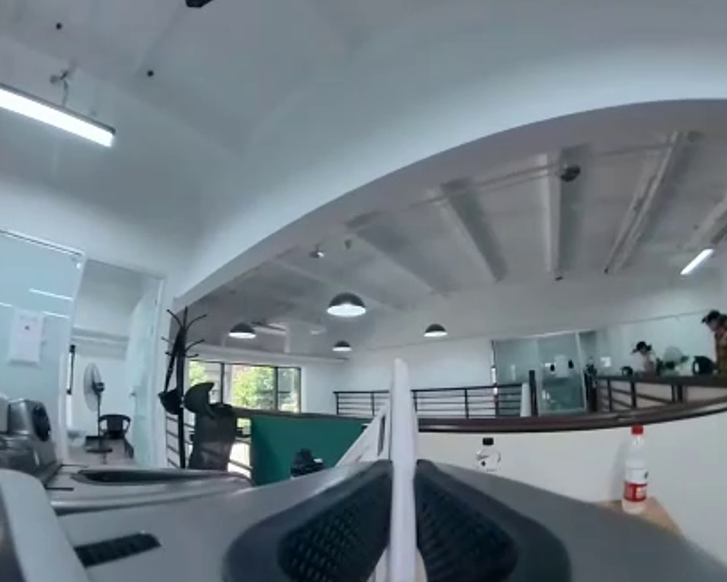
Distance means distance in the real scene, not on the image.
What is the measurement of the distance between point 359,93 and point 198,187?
2.345m

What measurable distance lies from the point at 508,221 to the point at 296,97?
3.337 meters

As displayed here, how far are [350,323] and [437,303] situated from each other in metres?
2.146

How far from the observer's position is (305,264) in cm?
489.7

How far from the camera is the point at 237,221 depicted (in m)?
2.315

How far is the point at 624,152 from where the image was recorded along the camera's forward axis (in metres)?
2.045

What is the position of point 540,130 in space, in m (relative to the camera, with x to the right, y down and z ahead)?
(0.716, -0.710, 0.932)

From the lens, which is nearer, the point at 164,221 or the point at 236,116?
the point at 236,116

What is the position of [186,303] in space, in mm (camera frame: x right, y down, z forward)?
(-2155, 98, 3060)

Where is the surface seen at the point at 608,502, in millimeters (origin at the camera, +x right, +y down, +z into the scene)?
(627, 537, 391)

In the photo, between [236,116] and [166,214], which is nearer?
[236,116]

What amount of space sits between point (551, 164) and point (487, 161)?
2.120 meters

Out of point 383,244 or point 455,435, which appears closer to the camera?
point 455,435

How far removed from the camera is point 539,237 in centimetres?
399.1

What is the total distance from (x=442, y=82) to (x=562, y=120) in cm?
74.3

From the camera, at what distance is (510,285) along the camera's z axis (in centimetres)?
511.7

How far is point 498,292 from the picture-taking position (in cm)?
523.0

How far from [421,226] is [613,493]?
13.098 ft

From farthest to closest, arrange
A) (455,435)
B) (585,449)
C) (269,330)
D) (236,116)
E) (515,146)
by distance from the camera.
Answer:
(269,330), (236,116), (515,146), (455,435), (585,449)

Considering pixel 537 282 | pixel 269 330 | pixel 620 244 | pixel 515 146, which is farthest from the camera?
pixel 269 330

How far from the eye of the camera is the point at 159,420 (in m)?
2.495

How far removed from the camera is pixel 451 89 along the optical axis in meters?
1.252

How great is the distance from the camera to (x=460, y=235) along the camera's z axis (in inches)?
164.27
